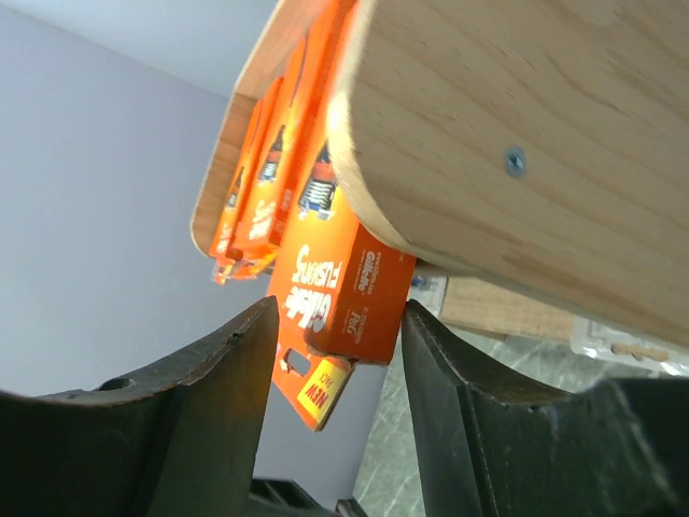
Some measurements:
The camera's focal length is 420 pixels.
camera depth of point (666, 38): 18 cm
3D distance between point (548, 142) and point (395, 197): 7 cm
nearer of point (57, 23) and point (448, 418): point (448, 418)
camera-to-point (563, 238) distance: 14 cm
